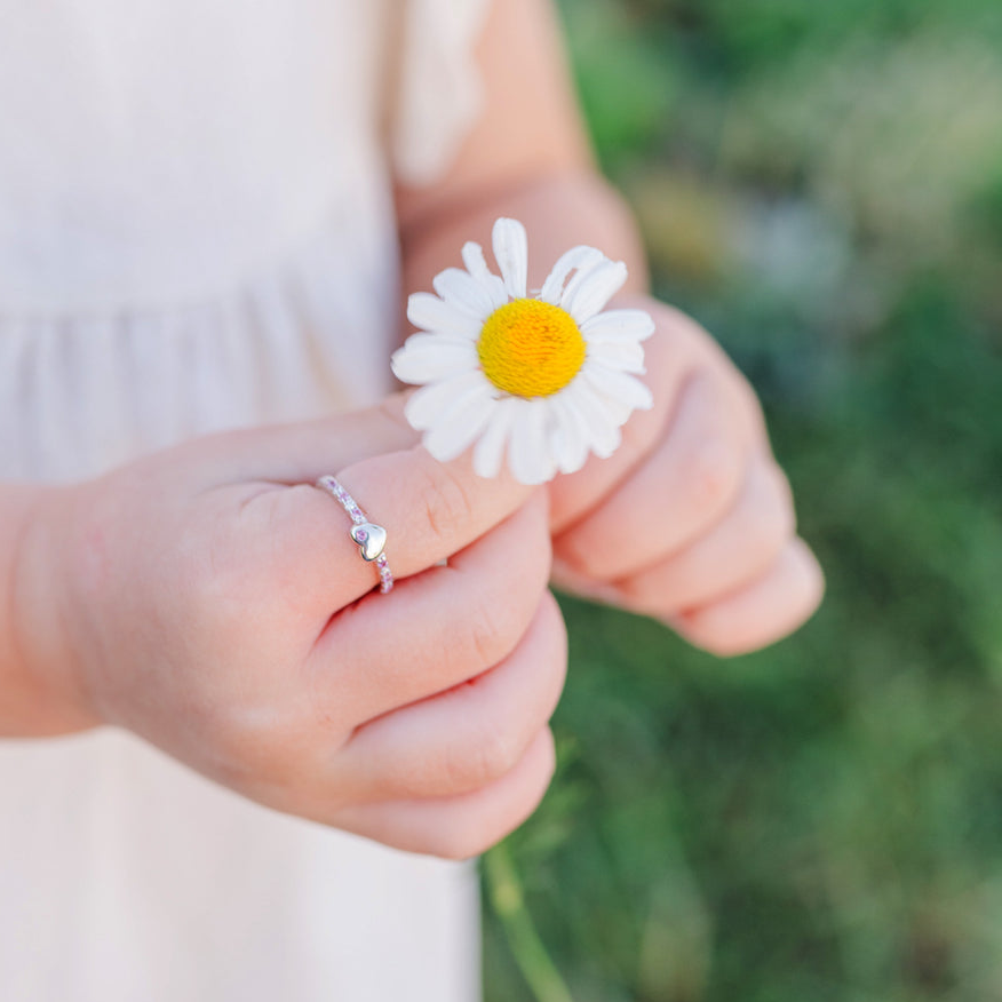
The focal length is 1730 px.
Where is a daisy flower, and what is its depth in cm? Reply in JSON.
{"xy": [524, 362], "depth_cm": 20.5}
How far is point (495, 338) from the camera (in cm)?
20.7
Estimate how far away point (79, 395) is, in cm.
30.5
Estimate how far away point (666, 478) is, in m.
0.280
